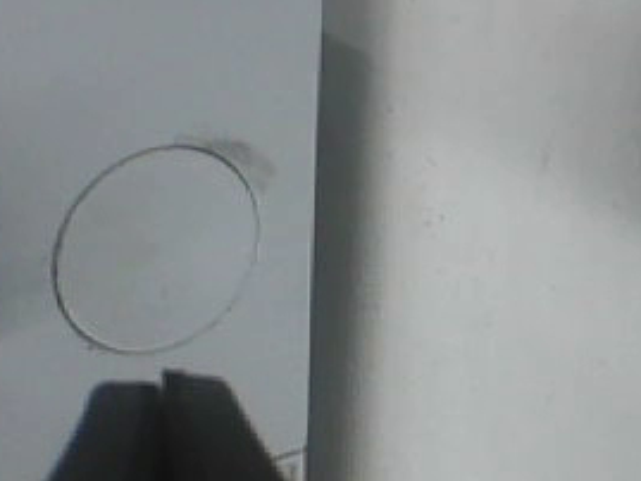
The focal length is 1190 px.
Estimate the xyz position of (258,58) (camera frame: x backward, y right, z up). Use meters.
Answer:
(-0.185, -0.009, 0.028)

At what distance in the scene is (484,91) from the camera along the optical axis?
185mm

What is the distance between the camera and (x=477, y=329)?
0.651 ft

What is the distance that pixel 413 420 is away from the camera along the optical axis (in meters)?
0.220

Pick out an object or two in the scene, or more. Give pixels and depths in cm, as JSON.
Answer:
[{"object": "round button", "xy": [156, 246], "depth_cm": 18.7}]

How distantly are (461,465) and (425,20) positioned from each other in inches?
2.97

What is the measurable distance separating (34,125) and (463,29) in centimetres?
6.8

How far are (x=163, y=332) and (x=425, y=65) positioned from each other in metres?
0.061

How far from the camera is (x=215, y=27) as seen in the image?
17.9 centimetres

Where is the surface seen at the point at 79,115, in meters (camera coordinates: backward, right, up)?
(-0.171, -0.035, 0.018)

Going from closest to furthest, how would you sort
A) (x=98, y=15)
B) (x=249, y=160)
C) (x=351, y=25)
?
(x=98, y=15) < (x=249, y=160) < (x=351, y=25)

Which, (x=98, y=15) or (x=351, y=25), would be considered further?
(x=351, y=25)

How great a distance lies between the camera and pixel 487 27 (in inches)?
7.14

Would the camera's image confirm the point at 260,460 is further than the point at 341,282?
No

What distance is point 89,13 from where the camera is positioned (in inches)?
6.56

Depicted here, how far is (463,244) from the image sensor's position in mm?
197

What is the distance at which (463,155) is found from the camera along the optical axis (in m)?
0.193

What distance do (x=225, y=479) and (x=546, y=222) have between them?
95 millimetres
